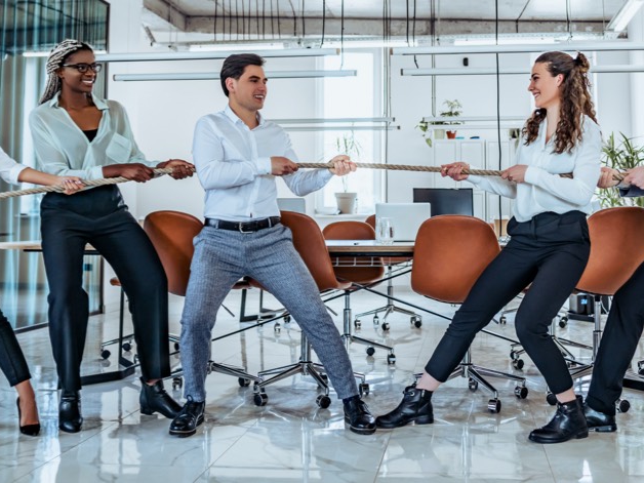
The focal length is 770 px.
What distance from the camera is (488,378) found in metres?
4.25

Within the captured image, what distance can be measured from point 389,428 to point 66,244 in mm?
1514

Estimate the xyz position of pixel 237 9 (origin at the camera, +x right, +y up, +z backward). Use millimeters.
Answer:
(-1168, 3245, -10923)

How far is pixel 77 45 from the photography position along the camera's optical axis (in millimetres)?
3349

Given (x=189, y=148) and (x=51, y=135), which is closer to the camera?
(x=51, y=135)

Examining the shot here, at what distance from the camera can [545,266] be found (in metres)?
2.88

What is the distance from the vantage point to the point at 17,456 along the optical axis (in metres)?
2.93

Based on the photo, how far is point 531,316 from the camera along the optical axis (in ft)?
9.39

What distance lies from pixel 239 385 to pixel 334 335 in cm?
111

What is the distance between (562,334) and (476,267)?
263 centimetres

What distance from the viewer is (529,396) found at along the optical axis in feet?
12.4

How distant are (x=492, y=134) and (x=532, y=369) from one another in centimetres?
629

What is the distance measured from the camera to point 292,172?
3.30 m

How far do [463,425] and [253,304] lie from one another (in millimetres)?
5458

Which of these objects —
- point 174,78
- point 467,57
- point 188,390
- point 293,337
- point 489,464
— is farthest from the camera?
point 467,57

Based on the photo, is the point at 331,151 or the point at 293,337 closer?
the point at 293,337

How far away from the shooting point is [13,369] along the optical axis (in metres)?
3.30

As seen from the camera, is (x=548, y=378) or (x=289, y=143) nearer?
(x=548, y=378)

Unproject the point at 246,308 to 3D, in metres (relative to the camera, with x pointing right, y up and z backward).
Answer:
(-0.77, -0.70, -8.13)

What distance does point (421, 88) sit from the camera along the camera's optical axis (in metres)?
10.9

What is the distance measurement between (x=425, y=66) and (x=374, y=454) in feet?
30.7

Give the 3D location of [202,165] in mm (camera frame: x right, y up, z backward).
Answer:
(-480, 309, -3189)

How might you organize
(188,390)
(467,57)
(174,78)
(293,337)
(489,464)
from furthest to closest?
(467,57)
(174,78)
(293,337)
(188,390)
(489,464)
